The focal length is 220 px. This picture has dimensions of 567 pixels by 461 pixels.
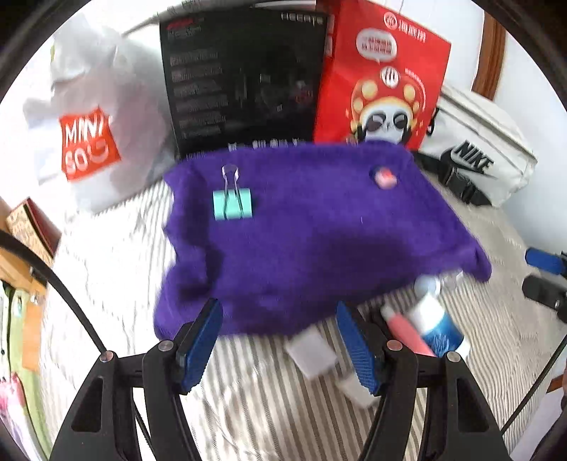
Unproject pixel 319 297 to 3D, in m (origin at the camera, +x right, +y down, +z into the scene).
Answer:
(0.035, 0.045, 0.184)

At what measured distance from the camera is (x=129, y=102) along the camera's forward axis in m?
0.15

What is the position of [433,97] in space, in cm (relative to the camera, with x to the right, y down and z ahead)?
(27.7, -26.6, 24.6)

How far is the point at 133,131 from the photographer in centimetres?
18.6

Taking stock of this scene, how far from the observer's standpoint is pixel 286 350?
161 millimetres

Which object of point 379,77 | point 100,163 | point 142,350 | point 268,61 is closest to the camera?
point 142,350

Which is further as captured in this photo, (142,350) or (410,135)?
(410,135)

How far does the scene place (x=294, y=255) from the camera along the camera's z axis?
20.9 cm

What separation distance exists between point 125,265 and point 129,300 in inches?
1.79

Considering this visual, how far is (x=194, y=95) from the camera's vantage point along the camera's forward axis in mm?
214

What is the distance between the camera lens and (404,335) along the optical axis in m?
0.15

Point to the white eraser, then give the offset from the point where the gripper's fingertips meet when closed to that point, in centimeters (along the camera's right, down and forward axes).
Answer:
(312, 355), offset (2.7, 5.3, 2.8)

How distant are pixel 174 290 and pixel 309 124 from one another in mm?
290

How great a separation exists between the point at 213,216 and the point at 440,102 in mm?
451

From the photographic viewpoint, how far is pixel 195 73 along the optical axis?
0.625 ft

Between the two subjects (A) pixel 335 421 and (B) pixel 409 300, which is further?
(B) pixel 409 300

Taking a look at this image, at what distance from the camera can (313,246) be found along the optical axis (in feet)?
0.71

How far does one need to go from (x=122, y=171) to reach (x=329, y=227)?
0.854 feet
